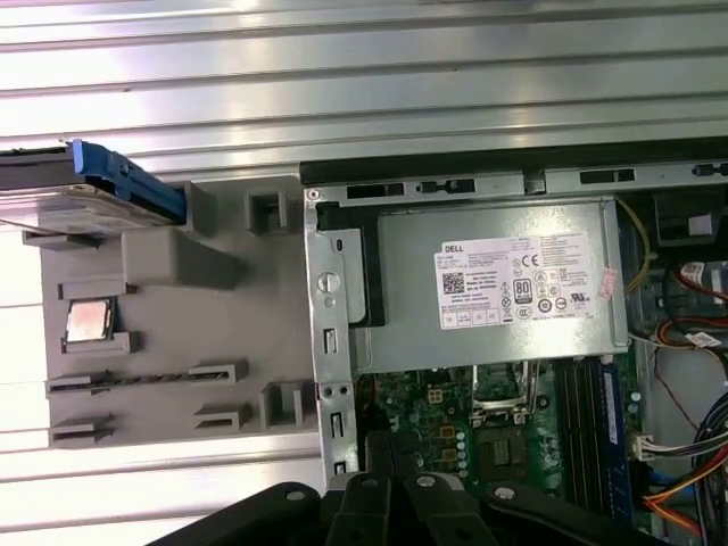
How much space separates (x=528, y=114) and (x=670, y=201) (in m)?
0.191

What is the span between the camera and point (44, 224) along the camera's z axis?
0.294m

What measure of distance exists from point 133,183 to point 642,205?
1.069 ft

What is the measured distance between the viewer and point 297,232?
0.372 metres

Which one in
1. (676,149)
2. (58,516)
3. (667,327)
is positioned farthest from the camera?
(58,516)

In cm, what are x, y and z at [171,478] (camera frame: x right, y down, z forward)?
(-15.8, 16.4, 36.9)

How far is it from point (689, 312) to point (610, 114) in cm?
18.1

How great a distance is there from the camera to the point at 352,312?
0.681 feet

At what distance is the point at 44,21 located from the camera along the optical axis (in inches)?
14.98

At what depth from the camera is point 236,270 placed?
0.368 m

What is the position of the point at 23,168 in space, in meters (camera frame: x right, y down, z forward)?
(-0.168, -0.055, 0.221)

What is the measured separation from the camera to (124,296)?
0.365m

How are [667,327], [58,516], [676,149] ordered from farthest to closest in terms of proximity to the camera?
[58,516] → [667,327] → [676,149]

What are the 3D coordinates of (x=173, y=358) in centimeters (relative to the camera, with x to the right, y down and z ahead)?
(-15.3, 6.4, 36.3)

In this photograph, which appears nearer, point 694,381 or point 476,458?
point 476,458

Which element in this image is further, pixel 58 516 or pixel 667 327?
pixel 58 516

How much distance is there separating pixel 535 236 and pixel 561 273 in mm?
23

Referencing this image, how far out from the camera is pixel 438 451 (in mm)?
356

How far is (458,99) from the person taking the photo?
38.6cm

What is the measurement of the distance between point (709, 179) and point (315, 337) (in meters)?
0.205

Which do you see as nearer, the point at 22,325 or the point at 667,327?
the point at 667,327

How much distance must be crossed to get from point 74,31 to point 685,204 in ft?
1.547

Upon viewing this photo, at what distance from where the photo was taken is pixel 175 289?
36.5 centimetres
